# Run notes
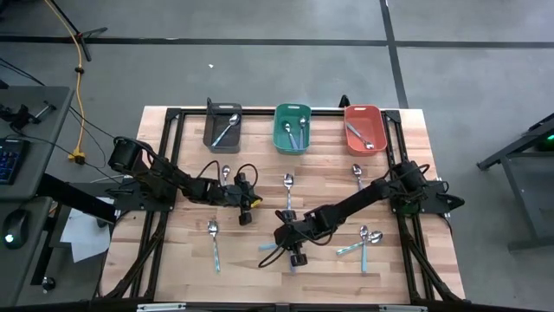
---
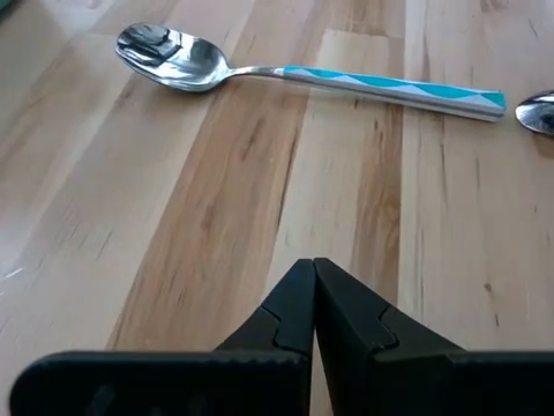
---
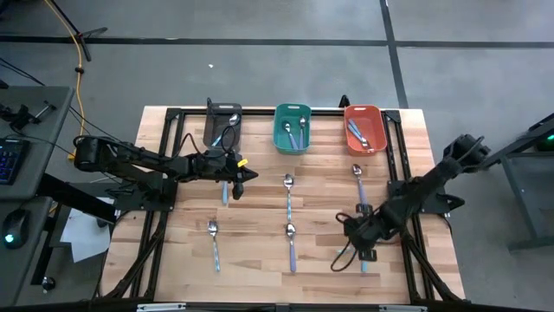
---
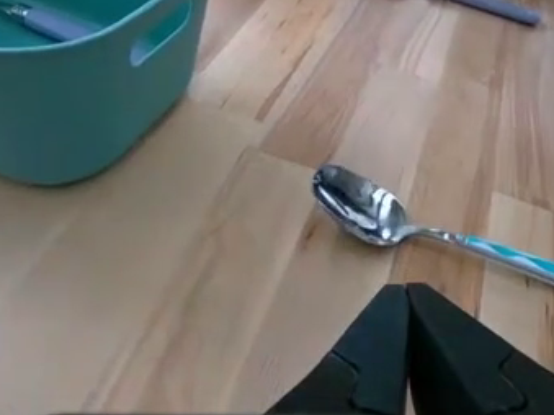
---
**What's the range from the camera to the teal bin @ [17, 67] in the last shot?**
18.7 cm

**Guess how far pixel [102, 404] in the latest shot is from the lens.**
18.8 cm

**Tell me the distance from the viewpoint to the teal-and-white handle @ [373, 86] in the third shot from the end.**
16.9 cm

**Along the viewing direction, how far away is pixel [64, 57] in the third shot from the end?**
19.3 cm

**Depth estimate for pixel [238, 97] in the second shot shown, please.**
17.6 cm

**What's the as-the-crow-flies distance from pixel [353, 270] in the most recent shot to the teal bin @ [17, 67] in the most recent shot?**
14.7 cm

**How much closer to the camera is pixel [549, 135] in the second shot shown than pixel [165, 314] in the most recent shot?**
4.9 cm

